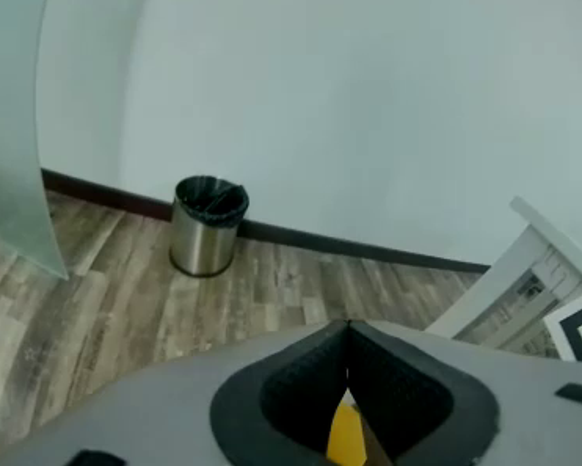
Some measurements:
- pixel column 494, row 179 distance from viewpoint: 104 centimeters.
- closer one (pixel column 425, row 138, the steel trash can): The steel trash can.
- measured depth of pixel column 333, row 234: 118 centimeters.
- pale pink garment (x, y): Not in frame.
